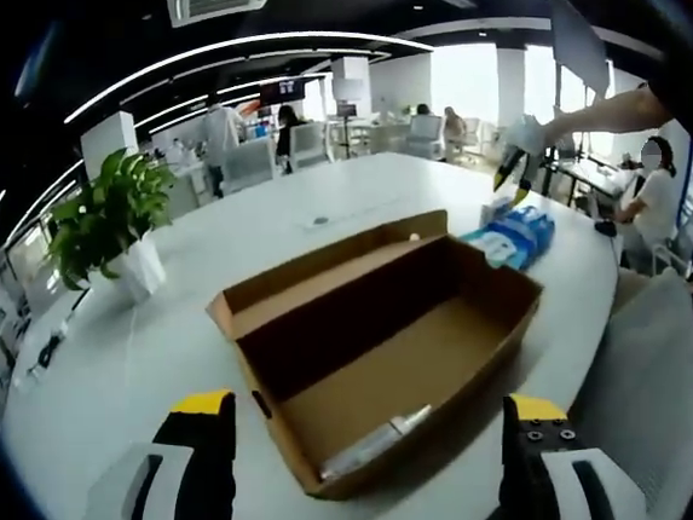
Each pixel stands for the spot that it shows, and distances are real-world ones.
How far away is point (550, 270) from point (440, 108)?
5.293 metres

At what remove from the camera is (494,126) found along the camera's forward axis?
3610 millimetres

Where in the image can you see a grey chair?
[653,360]

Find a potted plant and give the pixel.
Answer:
[109, 221]

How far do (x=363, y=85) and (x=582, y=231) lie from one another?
372.1 centimetres

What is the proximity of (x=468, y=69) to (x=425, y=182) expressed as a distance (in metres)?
4.711

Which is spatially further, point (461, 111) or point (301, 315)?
point (461, 111)

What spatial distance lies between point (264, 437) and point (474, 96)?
5.344 m

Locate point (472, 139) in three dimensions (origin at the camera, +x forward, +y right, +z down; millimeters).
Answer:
(3665, 2093, -2122)

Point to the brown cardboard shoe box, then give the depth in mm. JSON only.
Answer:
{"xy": [382, 348], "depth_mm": 293}

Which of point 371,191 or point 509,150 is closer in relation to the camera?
point 509,150

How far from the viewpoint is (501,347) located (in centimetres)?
17.6

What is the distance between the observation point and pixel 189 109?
15.586 ft

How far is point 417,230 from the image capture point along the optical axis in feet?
1.271

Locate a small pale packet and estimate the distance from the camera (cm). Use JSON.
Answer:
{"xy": [375, 443], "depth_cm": 17.3}

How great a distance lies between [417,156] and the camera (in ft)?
9.297

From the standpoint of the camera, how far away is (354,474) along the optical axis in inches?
5.02

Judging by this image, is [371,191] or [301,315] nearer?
[301,315]

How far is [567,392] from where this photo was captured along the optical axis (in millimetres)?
183

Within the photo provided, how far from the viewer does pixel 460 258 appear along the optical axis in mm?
315

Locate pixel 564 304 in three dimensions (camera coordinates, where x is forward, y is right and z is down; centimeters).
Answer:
(29.4, 34.5, 6.4)
